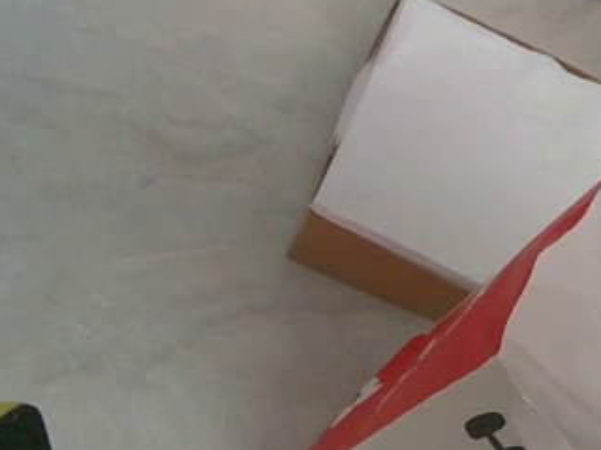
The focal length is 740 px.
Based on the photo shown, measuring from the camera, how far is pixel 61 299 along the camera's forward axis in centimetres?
41.7

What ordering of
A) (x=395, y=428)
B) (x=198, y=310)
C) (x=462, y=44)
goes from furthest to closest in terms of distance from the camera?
(x=462, y=44)
(x=198, y=310)
(x=395, y=428)

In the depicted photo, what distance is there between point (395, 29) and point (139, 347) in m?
0.257

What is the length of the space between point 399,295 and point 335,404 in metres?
0.073

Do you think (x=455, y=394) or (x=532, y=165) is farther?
(x=532, y=165)

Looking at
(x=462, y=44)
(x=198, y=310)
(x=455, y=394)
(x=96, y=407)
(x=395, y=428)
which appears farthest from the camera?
(x=462, y=44)

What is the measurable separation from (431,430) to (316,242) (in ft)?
0.793

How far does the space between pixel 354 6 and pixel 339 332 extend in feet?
0.884

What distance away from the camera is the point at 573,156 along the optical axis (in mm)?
468

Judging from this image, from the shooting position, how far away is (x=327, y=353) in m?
0.435

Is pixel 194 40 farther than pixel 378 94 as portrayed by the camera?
Yes

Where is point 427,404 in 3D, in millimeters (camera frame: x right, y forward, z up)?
(33, 190, -46)

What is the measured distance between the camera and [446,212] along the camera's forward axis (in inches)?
16.67

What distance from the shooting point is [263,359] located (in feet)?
1.396

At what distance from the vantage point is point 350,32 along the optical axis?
55.7 cm

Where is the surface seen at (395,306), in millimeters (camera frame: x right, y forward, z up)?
(60, 458, -50)

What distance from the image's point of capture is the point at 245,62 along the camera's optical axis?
0.519 m

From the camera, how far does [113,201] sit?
44.9cm

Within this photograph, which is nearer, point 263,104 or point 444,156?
point 444,156

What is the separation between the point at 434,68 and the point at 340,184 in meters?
0.121

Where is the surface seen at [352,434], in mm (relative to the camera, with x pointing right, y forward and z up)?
(19, 265, -73)

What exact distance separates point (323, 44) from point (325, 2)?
0.143ft

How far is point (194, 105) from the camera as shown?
1.617 feet
